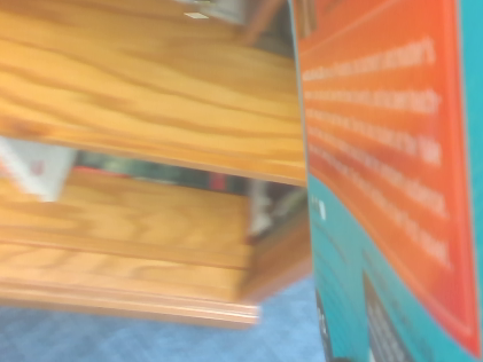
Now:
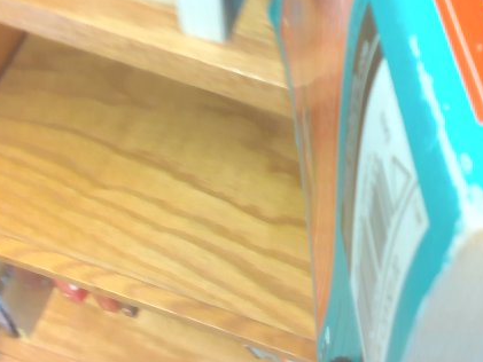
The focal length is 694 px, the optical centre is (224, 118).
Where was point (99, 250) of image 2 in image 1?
out of view
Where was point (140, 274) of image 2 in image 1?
out of view
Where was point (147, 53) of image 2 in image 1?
out of view
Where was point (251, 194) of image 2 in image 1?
out of view
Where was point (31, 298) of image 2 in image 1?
out of view
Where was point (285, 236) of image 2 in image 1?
out of view
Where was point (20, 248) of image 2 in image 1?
out of view
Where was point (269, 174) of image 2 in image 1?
out of view
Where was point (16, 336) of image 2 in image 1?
out of view
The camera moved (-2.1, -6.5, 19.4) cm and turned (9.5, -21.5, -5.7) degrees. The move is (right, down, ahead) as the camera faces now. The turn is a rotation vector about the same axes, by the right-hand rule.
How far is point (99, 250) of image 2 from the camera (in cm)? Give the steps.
Match in image 1: out of view, so can't triangulate
Depth by eye ≈ 58.1 cm
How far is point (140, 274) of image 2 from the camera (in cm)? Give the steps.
Match in image 1: out of view, so can't triangulate
Depth by eye ≈ 57.4 cm
